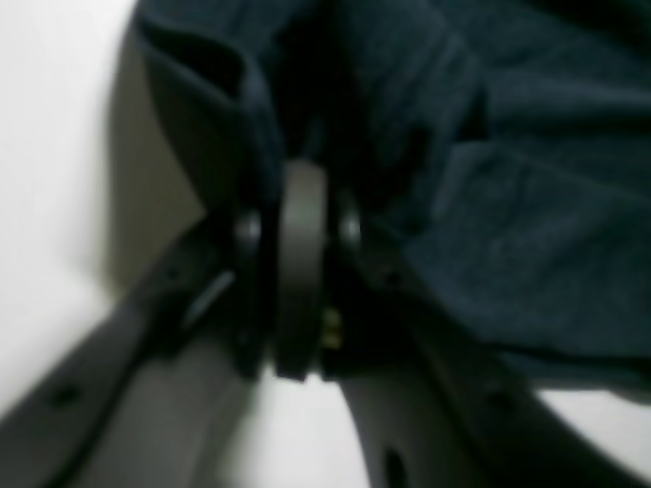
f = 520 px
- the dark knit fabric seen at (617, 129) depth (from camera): 18.7 centimeters.
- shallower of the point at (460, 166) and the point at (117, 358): The point at (117, 358).
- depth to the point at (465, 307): 16.2 centimeters.
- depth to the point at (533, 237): 17.4 centimeters.
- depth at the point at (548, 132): 17.6 centimeters.
